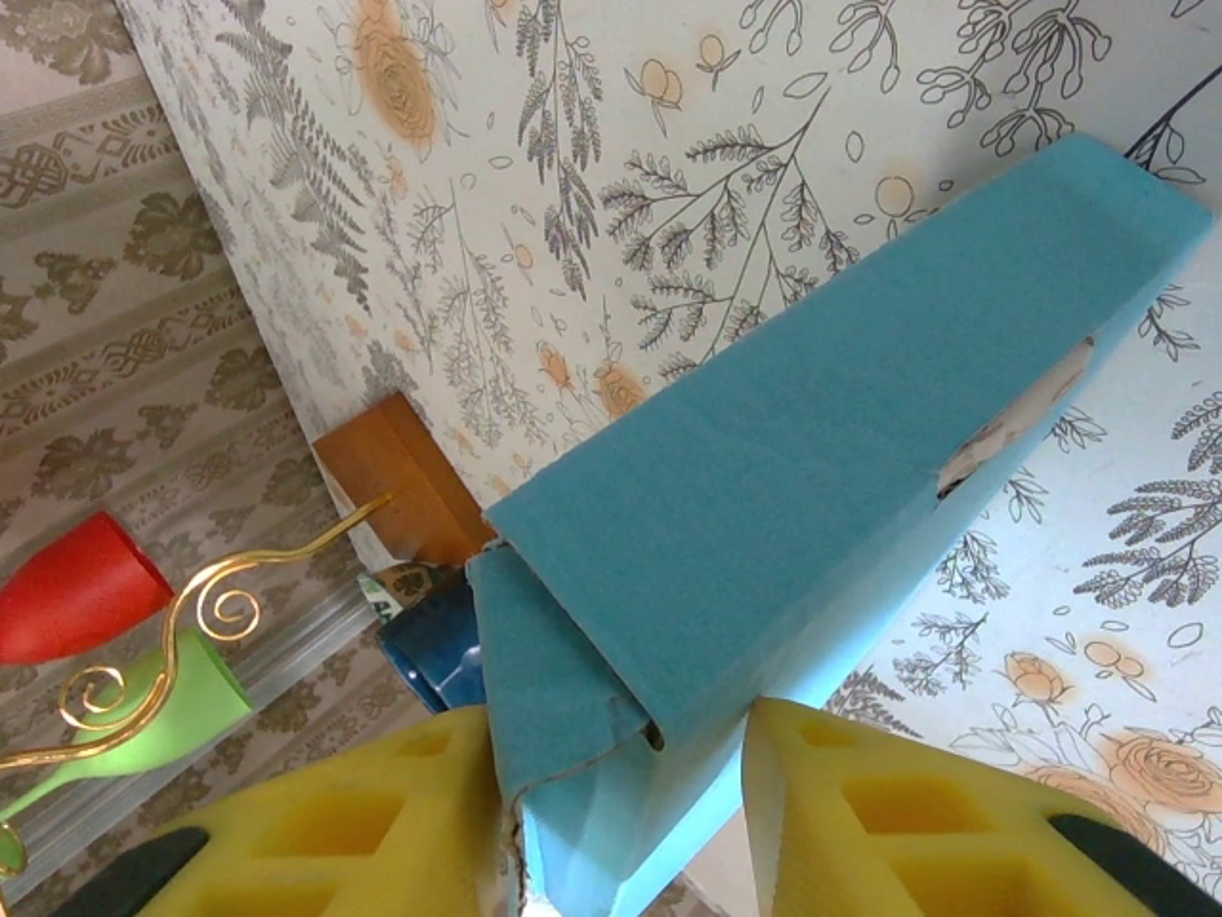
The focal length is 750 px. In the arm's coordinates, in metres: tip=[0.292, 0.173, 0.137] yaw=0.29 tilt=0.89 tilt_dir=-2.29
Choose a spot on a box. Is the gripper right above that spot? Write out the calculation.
Box: pixel (821, 478)
Spot straight below the gripper: (626, 742)
Gap right in the image ~ 0.002 m
Gap up in the image ~ 0.027 m
Image right, in the arm's axes = (cos(yaw), sin(yaw)) = (cos(0.29), sin(0.29)) = (0.958, 0.286)
Image up, in the arm's axes = (-sin(yaw), cos(yaw)) = (-0.286, 0.958)
Move = gap right * image right + gap up * image up = 0.002 * (0.958, 0.286) + 0.027 * (-0.286, 0.958) = (-0.006, 0.026) m
Goal = tip + move = (0.292, 0.173) + (-0.006, 0.026) = (0.286, 0.199) m
Length of the move = sqrt((-0.006)**2 + 0.026**2) = 0.027 m
Lined up (within 0.02 m)? 0.027 >= 0.02, so no
